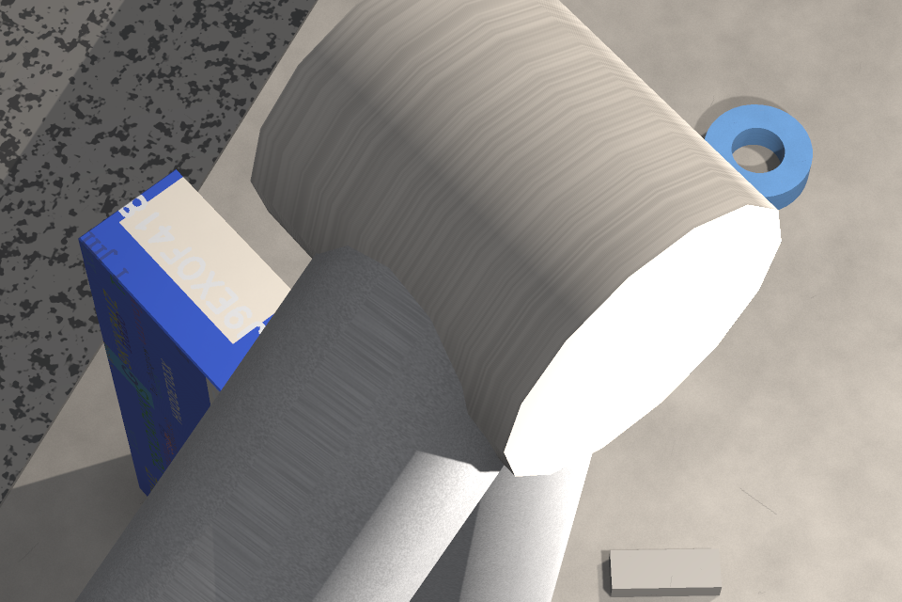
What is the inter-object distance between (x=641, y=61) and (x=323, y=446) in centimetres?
89.6

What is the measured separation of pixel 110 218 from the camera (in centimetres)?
118.4

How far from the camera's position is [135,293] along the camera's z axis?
3.823ft

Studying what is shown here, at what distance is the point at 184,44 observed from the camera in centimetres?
249.3

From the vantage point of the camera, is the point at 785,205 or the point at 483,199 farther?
the point at 785,205

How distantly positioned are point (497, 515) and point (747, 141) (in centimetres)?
75.3

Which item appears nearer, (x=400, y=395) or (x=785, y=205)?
(x=400, y=395)

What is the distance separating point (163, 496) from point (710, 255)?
171 mm

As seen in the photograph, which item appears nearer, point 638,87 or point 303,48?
point 638,87

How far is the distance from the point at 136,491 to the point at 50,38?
115.2 centimetres

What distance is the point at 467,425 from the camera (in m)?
0.71

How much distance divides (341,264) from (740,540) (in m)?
0.74

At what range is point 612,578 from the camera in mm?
1388

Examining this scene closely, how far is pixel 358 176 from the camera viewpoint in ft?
2.32

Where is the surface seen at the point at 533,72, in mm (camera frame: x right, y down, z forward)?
(23, -63, 703)

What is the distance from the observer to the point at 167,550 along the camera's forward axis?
0.71m

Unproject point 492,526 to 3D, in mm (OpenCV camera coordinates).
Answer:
(14, 73, 824)

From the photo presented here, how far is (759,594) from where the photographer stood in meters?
1.40

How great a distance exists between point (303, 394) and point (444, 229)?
0.204 ft

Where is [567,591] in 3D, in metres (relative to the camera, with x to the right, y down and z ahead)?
(0.064, 0.160, 1.398)

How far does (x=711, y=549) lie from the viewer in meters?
1.40
